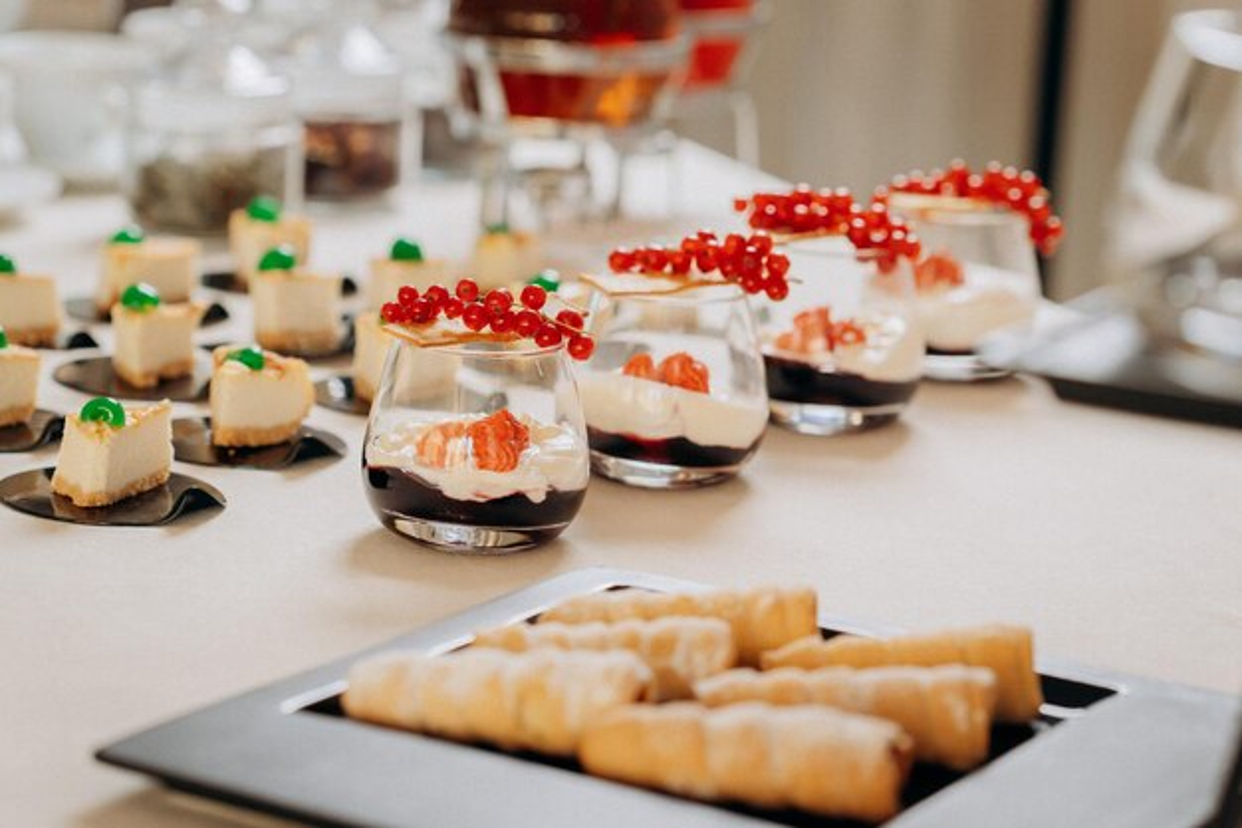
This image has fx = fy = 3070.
What's nearer the camera in this picture, the cream-filled wafer roll near 496,693 or the black plate under cheesecake near 250,455?
Answer:
the cream-filled wafer roll
What's nearer the camera in this picture, the pastry roll near 756,757 or the mini cheesecake slice near 114,451?
Answer:
the pastry roll
What's the cream-filled wafer roll near 496,693's width? A rough figure will do.
Answer:
29 millimeters
For a two-finger grasp, how wide is the glass cup of dessert near 477,419? A rough figure will do.
Answer:
78 millimeters
Length of the pastry roll near 756,757 (longest side)? A rough figure will do.
Answer:
95 millimeters
Quick one: is the pastry roll near 756,757 under 10 millimeters wide?
Answer:
no
longest dimension the black plate under cheesecake near 250,455
A rough figure will do.
Answer:
71 millimeters
Could you tell me the width of the mini cheesecake slice near 114,451? A rough figure will do.
Answer:
39 millimeters
